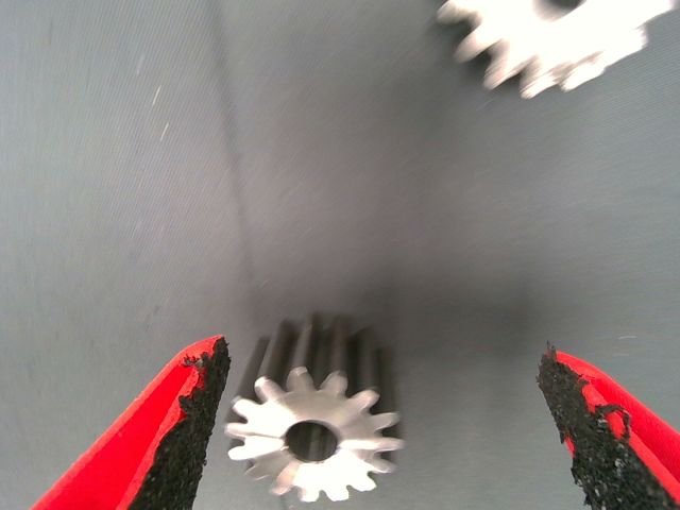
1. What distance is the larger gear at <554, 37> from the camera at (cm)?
7.9
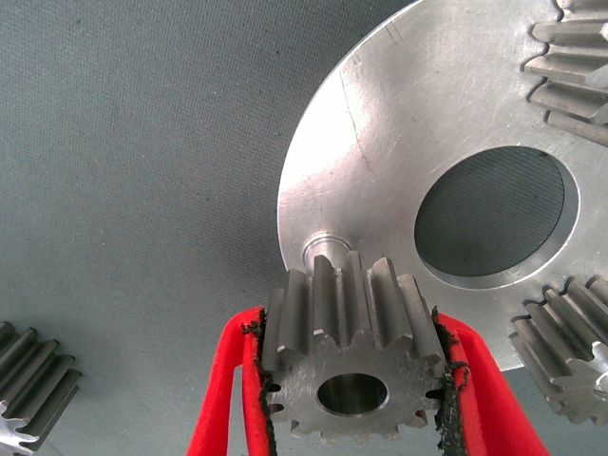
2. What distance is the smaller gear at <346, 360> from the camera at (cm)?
7.5
